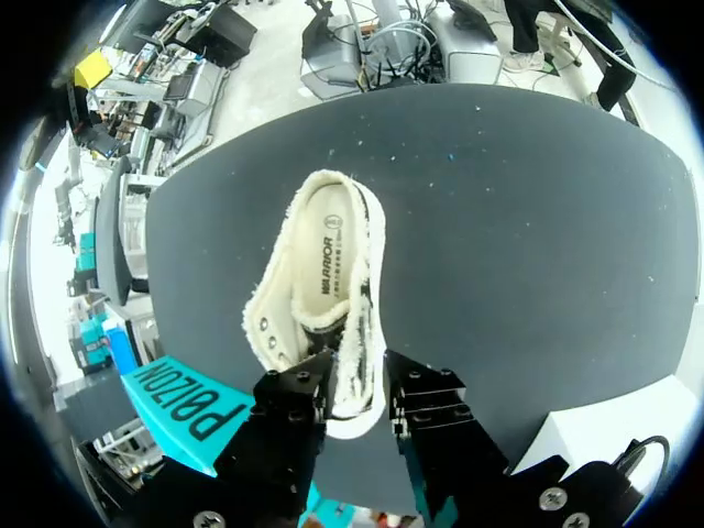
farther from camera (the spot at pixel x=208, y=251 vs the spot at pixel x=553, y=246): spot at pixel x=208, y=251
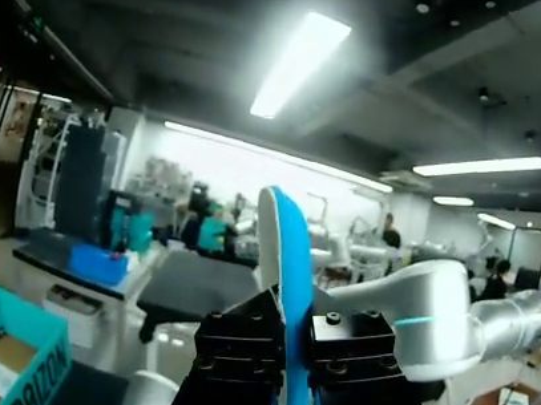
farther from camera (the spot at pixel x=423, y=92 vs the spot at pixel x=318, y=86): spot at pixel x=318, y=86
